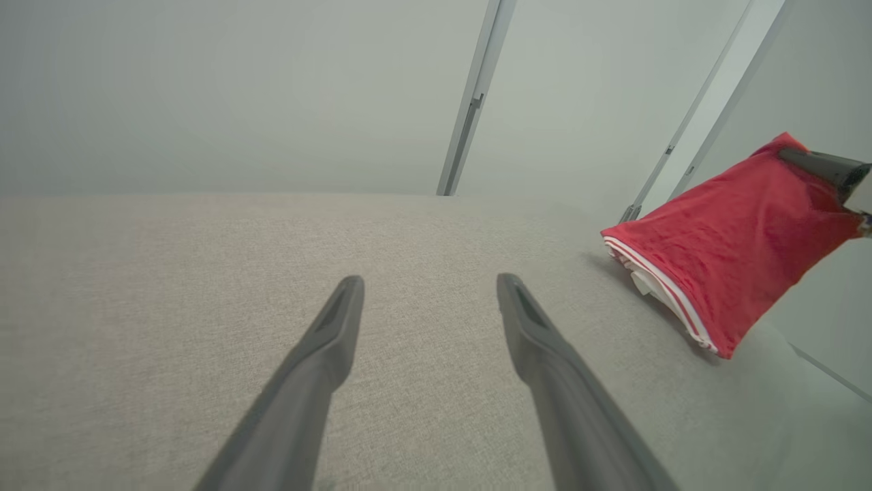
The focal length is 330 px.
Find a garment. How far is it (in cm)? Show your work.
Pixel: (727, 244)
Opposite edges: (665, 295), (799, 168)
Size in pixels = √((799 - 665)² + (295 - 168)²) = 185 px
True size ≈ 18.7 cm
Depth = focal length × true size / size in pixels = 330 × 18.7 / 185 = 33.4 cm
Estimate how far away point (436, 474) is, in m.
0.172
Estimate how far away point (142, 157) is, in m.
0.529
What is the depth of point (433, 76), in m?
0.705
